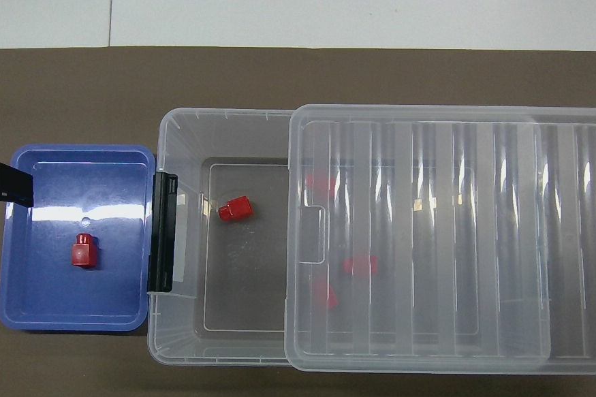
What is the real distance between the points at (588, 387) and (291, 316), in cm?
56.8
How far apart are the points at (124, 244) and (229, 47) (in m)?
0.42
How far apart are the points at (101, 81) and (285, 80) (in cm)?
35.0
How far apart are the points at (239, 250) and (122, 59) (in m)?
0.43
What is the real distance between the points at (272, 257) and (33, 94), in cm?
55.3
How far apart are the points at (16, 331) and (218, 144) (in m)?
0.49
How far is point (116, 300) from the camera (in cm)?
84.0
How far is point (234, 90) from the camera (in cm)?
89.1
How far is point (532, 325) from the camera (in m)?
0.67
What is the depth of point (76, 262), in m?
0.82
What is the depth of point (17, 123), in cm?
88.5
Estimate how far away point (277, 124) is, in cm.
88.5
